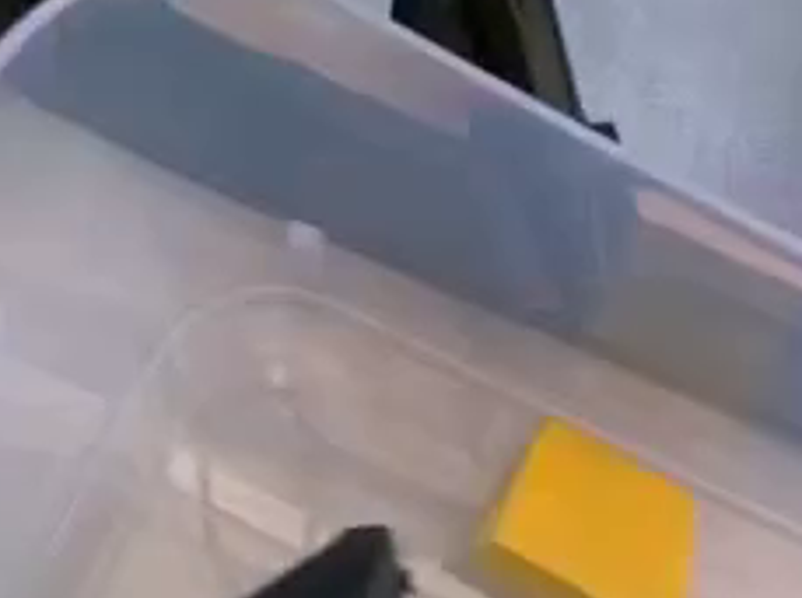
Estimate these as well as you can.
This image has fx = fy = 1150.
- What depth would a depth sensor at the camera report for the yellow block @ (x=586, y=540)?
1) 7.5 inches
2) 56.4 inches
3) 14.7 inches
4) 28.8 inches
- 1)
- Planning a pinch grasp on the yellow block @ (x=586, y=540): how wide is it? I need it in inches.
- 1.4 inches
